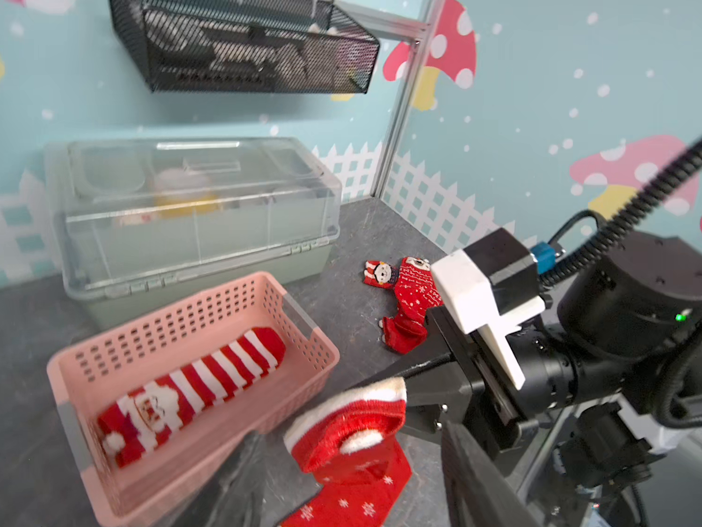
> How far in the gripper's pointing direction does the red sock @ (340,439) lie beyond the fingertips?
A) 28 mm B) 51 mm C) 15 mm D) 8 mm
B) 51 mm
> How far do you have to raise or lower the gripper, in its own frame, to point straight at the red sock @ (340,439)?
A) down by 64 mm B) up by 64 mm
A) down by 64 mm
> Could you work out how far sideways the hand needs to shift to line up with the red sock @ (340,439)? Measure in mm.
left by 7 mm
